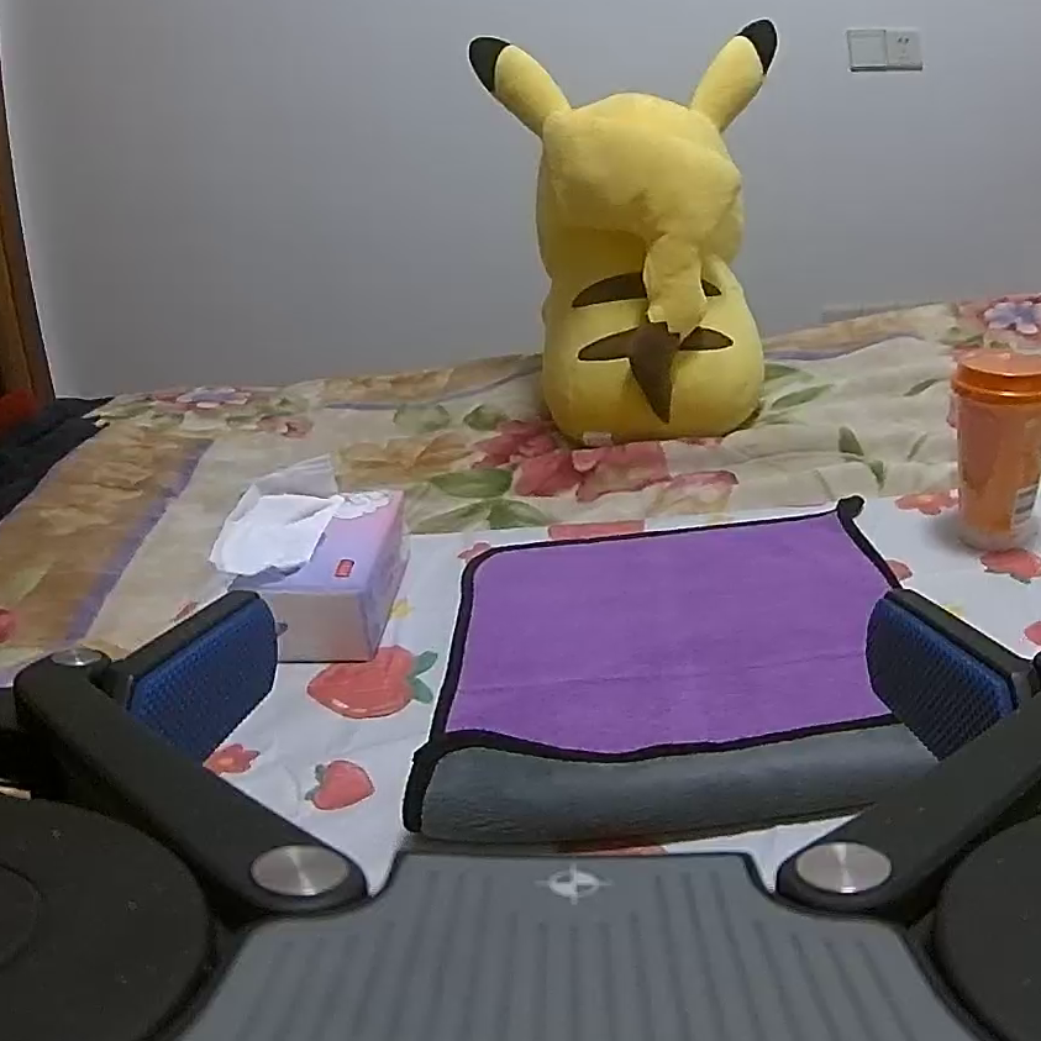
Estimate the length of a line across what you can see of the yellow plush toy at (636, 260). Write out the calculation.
Actual size ≈ 36.0 cm
Endpoints: (626, 92), (647, 439)
Size in pixels = √((647 − 626)² + (439 − 92)²) = 348 px
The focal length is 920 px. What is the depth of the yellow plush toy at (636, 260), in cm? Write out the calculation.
Depth = focal length × actual size ÷ size in pixels = 920 × 36.0 ÷ 348 = 95.2 cm
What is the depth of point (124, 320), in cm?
192.6
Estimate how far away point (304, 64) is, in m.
1.791
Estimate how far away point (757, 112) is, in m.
1.861
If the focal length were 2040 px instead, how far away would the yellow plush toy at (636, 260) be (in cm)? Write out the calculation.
Depth = focal length × actual size ÷ size in pixels = 2040 × 36.0 ÷ 348 = 211.0 cm
